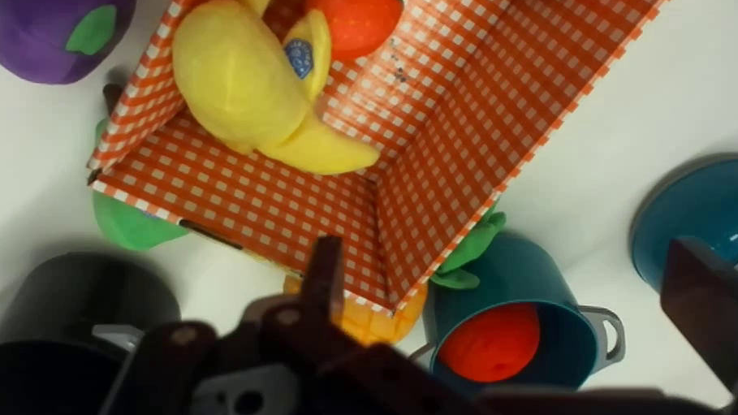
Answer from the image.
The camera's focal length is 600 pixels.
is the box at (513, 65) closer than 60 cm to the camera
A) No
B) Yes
B
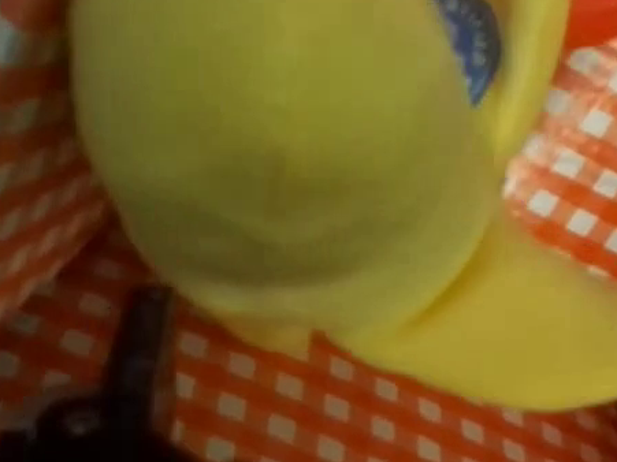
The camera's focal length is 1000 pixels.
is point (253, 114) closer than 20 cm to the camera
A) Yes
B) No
A
